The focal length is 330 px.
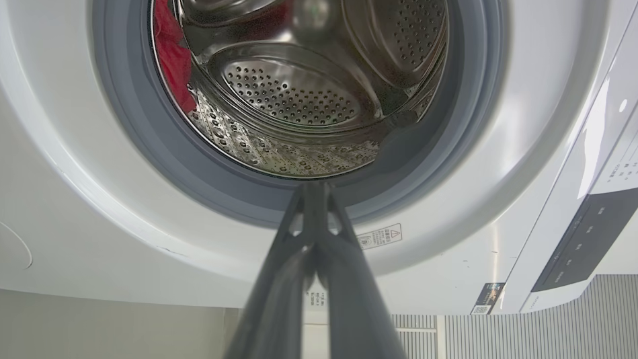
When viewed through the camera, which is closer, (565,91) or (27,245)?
(565,91)

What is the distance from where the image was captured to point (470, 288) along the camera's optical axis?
404mm

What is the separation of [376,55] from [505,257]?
436mm

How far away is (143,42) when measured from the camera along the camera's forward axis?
12.85 inches

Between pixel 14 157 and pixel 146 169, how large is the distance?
0.415 feet

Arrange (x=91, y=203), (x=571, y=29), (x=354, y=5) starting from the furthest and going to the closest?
(x=354, y=5) > (x=91, y=203) > (x=571, y=29)

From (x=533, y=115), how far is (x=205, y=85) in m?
0.597

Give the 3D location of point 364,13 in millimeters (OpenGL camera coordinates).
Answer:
(82, 303, -596)

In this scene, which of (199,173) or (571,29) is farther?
(199,173)

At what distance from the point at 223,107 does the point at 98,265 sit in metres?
0.390

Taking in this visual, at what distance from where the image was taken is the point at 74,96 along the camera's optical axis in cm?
30.3

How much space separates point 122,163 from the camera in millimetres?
346

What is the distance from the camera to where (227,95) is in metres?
0.706

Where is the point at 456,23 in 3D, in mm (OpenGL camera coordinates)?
(109, 124, -258)

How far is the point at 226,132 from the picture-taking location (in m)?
0.657

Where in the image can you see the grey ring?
(121, 74)

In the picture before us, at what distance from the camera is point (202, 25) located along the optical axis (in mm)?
636

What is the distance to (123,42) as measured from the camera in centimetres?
27.7
